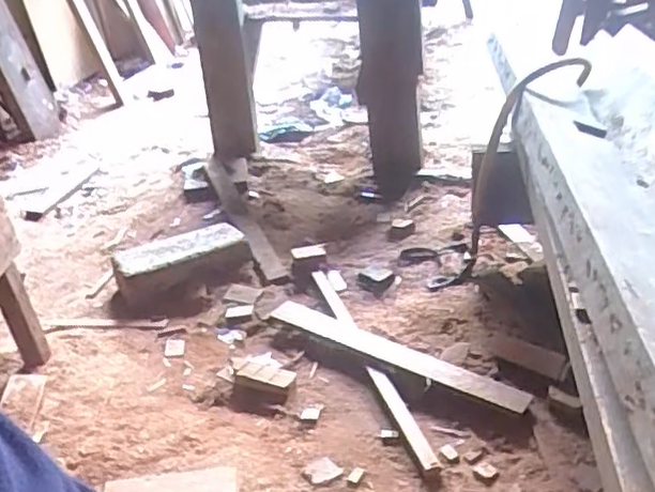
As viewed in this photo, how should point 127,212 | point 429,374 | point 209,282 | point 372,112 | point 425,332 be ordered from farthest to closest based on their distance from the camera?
point 372,112 → point 127,212 → point 209,282 → point 425,332 → point 429,374

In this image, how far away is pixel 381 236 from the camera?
1564 mm

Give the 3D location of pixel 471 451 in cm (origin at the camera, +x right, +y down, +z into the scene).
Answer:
(20.6, 29.4, 94.2)

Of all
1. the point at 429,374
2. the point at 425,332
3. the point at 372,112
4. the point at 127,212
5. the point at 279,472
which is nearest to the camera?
the point at 279,472

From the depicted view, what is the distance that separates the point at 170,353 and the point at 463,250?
0.628m

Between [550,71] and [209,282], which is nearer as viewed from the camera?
[550,71]

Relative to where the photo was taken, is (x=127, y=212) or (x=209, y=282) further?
(x=127, y=212)

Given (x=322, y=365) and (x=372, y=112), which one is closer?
(x=322, y=365)

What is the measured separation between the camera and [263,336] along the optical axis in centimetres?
126.9

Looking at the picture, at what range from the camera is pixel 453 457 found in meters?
0.938

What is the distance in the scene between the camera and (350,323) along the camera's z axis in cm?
123.3

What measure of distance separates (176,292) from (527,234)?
748 millimetres

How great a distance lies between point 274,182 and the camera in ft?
6.370

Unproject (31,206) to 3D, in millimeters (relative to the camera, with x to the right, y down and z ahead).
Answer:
(-911, -120, 2031)

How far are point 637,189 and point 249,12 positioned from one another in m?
1.692

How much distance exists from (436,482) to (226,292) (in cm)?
65.1

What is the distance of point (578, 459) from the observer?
892mm

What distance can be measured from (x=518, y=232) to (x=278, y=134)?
1.311 metres

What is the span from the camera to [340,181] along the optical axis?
1.892 metres

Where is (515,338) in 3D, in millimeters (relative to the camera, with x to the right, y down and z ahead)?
(310, 153, 1089)

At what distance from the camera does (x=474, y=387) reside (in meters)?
1.024

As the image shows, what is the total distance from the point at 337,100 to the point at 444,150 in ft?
2.573

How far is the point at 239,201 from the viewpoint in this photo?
6.081 ft
